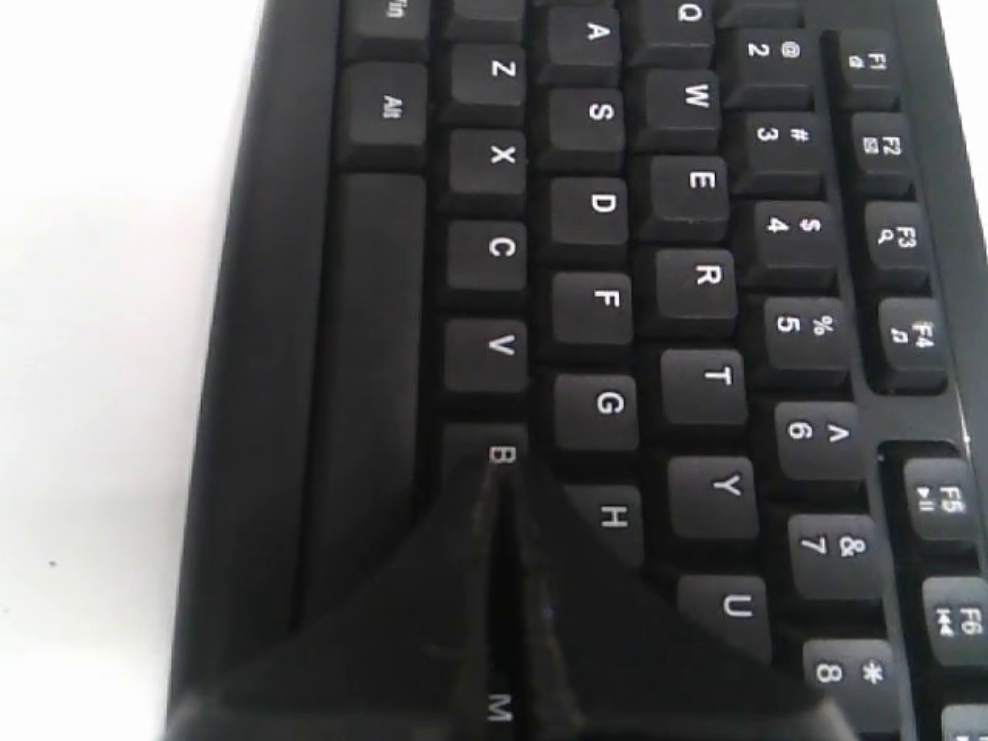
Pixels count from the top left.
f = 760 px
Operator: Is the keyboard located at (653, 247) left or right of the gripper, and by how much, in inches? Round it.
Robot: Roughly 1 inch right.
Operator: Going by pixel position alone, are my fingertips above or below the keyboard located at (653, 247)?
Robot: The fingertips appear below the keyboard located at (653, 247) in the image.
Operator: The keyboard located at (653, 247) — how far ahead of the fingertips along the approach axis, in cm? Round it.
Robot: It's 4 centimetres.
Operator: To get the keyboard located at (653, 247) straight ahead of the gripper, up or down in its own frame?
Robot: You'd move up.
